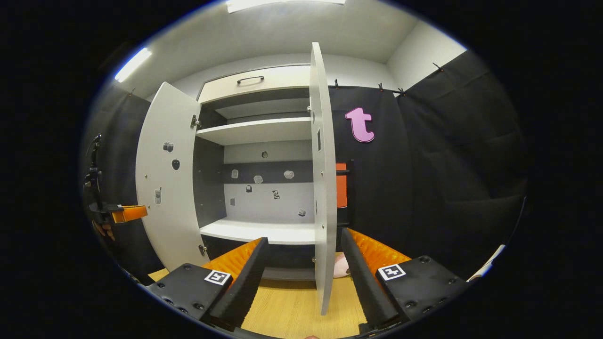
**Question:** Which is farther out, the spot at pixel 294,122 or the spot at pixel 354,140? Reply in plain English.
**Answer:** The spot at pixel 354,140, it's more distant.

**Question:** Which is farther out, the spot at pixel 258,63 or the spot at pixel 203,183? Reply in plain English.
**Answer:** The spot at pixel 258,63, it's more distant.

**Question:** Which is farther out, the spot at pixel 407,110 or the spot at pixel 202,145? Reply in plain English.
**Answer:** The spot at pixel 407,110, it's more distant.

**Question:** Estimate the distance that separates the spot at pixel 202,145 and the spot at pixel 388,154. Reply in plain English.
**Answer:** I'd say 0.743m.

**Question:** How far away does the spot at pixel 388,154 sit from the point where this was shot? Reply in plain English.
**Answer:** The depth is 0.611m.

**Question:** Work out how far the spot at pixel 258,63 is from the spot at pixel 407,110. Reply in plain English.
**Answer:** I'd say 1.232m.

